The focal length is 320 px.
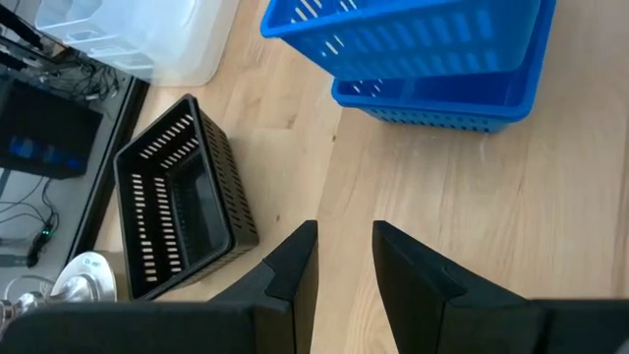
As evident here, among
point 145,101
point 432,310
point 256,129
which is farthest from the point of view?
point 145,101

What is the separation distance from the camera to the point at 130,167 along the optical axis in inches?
12.69

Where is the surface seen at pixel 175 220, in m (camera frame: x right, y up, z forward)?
(-0.146, -0.042, 0.328)

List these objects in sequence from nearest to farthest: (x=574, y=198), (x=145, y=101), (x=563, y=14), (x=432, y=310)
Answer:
(x=432, y=310), (x=574, y=198), (x=563, y=14), (x=145, y=101)

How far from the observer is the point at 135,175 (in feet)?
1.064

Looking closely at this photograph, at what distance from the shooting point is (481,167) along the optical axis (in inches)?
8.52

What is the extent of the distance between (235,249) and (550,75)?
250mm

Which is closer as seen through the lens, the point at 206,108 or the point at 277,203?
the point at 277,203

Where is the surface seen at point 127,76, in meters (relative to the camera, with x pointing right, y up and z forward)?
(-0.261, 0.143, 0.433)

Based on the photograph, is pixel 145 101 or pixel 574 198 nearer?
pixel 574 198

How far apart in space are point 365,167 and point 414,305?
0.620 ft

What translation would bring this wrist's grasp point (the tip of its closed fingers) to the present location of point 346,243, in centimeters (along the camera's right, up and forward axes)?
(1.3, -3.0, 13.7)

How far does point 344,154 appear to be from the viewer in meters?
0.267

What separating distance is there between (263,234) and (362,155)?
0.363ft

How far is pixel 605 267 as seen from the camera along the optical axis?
0.175 metres

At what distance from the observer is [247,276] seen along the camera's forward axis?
0.067 metres

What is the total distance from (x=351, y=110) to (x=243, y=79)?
0.141 metres

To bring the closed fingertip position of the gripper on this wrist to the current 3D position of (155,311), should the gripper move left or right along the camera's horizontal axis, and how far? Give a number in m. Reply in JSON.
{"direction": "left", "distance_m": 0.028}

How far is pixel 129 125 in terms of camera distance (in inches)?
16.40

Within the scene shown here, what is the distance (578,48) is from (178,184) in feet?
1.193

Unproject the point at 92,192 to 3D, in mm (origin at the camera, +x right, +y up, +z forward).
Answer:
(-283, -15, 398)

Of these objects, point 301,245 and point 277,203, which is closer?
point 301,245

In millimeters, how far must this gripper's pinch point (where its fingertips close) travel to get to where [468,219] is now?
137

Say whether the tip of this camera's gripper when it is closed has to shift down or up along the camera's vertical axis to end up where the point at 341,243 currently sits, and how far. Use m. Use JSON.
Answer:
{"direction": "down", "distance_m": 0.030}

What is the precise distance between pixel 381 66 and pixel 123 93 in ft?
1.318

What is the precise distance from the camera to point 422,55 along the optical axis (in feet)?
0.464

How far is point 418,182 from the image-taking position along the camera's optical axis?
0.766 feet
